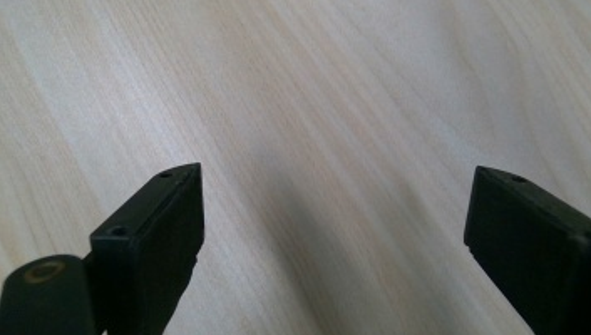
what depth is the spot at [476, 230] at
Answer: roughly 9.0 cm
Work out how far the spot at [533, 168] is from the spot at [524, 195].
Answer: roughly 6.0 cm
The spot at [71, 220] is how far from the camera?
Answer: roughly 13.6 cm
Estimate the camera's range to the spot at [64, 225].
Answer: roughly 13.6 cm
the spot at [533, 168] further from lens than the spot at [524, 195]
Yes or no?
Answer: yes
